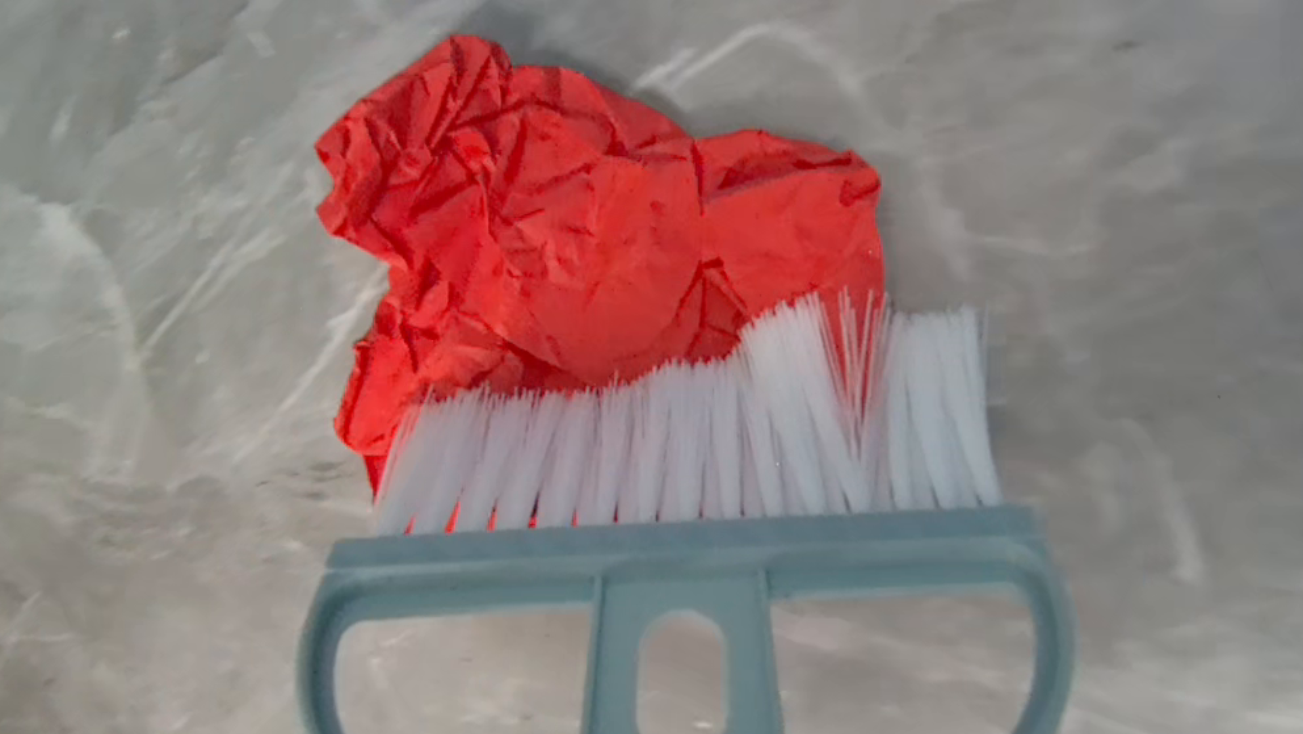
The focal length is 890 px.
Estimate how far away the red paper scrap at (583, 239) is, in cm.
17.6
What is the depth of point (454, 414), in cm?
16.2
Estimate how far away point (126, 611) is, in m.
0.223
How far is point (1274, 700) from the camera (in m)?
0.139
